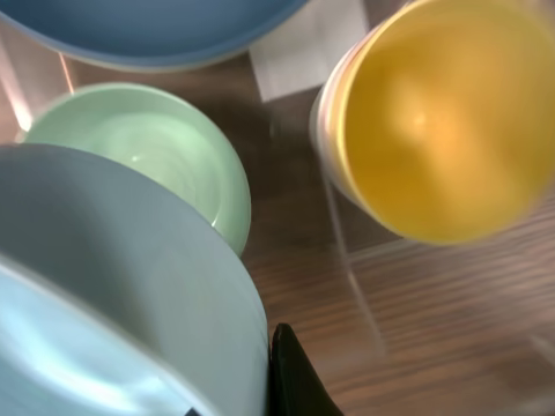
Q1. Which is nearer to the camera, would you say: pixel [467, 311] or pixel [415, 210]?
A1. Pixel [415, 210].

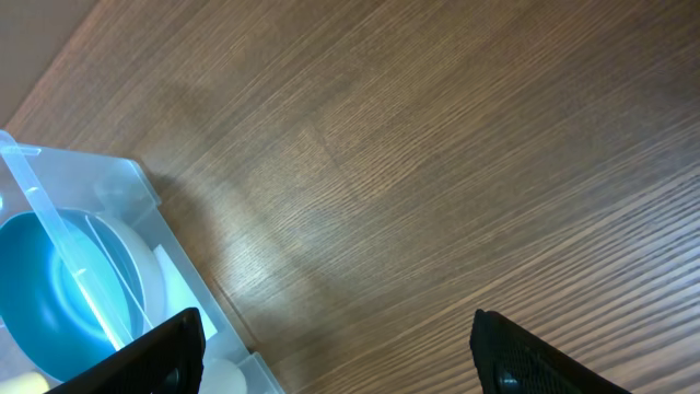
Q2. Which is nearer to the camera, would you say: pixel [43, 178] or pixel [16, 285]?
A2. Pixel [43, 178].

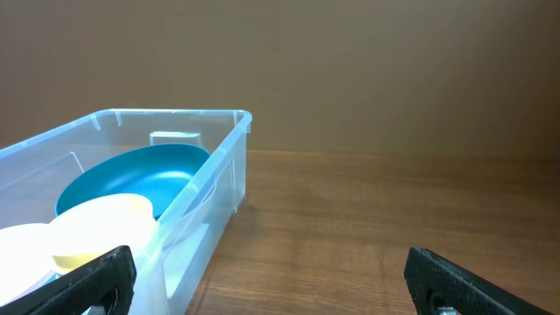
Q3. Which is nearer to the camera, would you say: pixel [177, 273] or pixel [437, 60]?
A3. Pixel [177, 273].

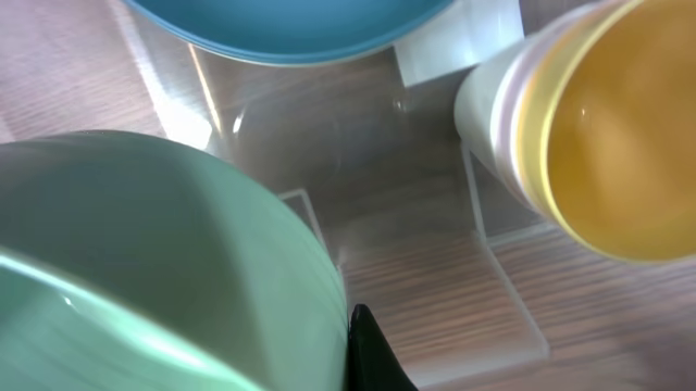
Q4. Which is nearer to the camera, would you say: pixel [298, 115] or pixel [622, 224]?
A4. Pixel [622, 224].

